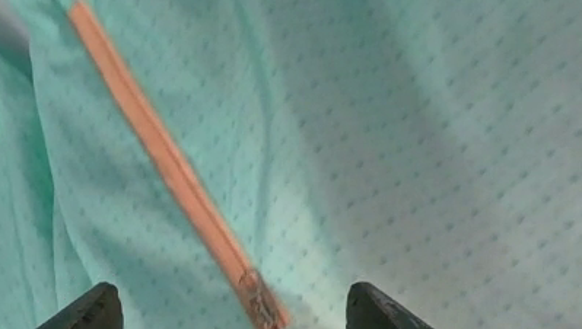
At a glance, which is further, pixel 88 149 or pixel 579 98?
pixel 88 149

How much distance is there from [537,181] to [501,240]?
2.1cm

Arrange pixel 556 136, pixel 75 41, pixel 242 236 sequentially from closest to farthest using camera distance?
pixel 556 136
pixel 242 236
pixel 75 41

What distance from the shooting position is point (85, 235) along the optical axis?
0.237 m

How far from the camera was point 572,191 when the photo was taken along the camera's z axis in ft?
0.629

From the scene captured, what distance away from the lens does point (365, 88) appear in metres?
0.212

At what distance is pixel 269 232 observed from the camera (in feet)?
0.714

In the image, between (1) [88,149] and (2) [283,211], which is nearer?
(2) [283,211]

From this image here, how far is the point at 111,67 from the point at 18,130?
0.056 metres

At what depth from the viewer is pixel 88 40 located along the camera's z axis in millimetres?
255

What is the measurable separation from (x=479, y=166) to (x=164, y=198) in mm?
113

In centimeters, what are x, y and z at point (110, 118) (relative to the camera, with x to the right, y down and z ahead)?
(-7.2, -1.8, 24.7)

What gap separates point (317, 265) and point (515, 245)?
0.061 meters

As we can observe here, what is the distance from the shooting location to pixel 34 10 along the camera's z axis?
0.262m

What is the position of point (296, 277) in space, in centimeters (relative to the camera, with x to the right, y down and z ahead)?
(0.1, 3.9, 21.6)

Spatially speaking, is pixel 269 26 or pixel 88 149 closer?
pixel 269 26

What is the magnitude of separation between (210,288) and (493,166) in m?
0.105

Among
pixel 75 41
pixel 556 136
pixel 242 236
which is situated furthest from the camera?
pixel 75 41

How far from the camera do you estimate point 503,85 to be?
207mm

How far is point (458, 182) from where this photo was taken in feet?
0.672

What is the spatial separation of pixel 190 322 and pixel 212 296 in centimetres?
1.2

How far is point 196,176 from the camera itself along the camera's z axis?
23.8 centimetres

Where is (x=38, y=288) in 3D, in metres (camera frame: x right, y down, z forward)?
(-0.107, 0.053, 0.253)
